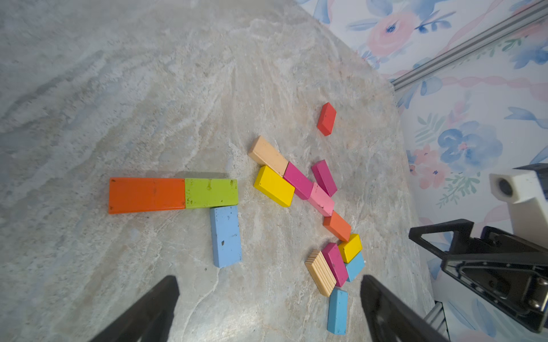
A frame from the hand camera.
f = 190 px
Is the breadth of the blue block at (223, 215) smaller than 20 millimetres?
no
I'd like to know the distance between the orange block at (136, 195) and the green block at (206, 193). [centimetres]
6.2 centimetres
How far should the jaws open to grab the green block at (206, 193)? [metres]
0.029 metres
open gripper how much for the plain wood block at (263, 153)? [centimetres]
3.1 centimetres
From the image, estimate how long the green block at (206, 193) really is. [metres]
0.057 metres
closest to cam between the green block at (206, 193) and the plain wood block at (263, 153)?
the green block
